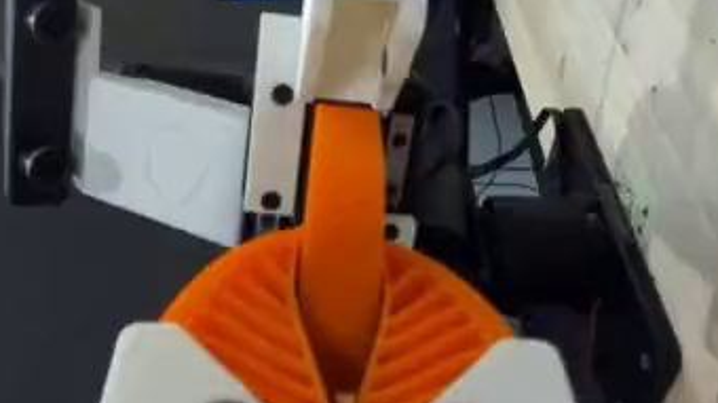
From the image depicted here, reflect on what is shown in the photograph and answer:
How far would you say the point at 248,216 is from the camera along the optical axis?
0.999 feet

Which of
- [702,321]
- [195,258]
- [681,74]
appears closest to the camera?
[702,321]

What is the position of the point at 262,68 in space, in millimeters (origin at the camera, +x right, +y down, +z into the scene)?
(-35, -49, 281)

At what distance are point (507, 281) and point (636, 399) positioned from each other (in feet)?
0.278

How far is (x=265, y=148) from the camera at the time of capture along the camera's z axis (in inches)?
11.32

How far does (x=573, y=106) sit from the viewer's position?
1.697 feet

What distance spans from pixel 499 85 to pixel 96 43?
2.460ft

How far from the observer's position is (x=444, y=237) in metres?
0.396

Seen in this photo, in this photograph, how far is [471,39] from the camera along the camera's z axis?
3.128 feet

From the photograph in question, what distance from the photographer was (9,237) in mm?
2609

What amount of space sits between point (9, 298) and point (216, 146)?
239.1 centimetres

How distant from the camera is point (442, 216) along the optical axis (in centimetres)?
39.2

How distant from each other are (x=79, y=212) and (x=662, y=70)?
2.601 meters

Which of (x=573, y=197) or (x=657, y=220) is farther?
(x=573, y=197)

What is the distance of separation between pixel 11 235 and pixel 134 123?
2.548 meters

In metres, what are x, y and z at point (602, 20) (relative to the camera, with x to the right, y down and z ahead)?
(0.144, -0.108, 0.467)

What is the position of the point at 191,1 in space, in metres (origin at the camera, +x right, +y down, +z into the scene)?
(-0.696, -0.830, 3.170)

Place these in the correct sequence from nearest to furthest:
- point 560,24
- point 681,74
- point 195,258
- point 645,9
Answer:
point 681,74 < point 645,9 < point 560,24 < point 195,258

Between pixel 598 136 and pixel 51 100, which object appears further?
pixel 598 136

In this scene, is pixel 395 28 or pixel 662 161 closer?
pixel 395 28

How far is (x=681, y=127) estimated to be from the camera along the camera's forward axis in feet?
1.210

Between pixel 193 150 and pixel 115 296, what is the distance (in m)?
2.298

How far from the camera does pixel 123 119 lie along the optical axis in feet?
1.081
